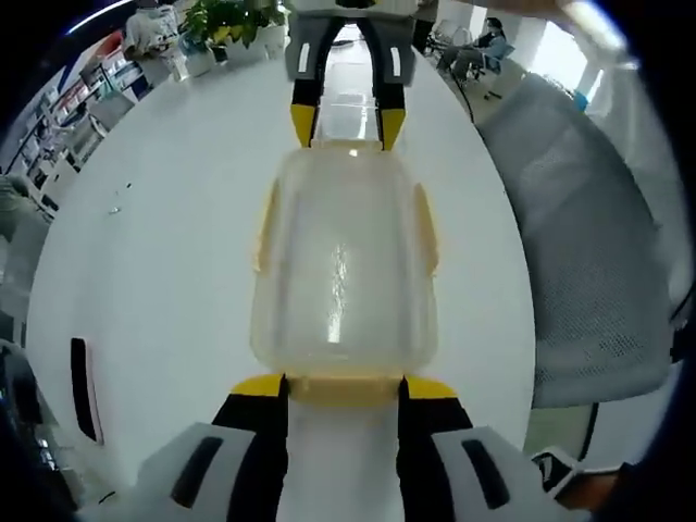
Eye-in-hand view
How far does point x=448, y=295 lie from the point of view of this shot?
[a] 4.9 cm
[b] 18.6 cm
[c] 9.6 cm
b
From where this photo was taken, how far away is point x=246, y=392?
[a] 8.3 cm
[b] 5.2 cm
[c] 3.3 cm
a
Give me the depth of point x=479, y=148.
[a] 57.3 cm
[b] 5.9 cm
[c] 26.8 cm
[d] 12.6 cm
c
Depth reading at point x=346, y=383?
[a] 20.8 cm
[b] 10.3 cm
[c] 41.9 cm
b
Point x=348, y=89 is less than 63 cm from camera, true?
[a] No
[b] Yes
b
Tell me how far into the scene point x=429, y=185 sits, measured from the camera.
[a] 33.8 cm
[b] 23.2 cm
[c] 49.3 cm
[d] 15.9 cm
b
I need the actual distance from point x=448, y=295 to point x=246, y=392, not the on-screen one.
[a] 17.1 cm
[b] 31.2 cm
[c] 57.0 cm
a
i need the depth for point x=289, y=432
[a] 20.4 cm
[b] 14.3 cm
b
